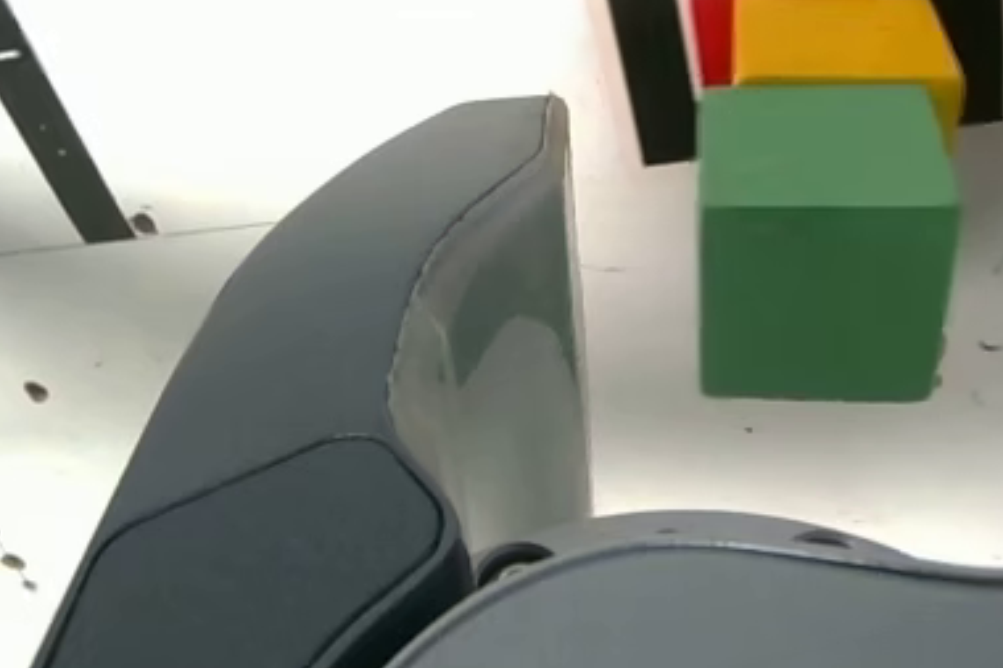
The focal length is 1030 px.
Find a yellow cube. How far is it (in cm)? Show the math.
Pixel: (853, 35)
Opposite edges: (735, 9), (962, 79)
Size in the image = sqrt((962 - 735)^2 + (79 - 9)^2) = 238 px
Physical size: about 4.8 cm
Distance from the camera = focal length * physical size / size in the image = 1030 * 4.8 / 238 = 20.8 cm
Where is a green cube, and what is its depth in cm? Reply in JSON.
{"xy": [864, 212], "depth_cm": 15.6}
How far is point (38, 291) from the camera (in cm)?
35.8
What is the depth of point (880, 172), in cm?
16.1
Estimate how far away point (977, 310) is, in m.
0.308
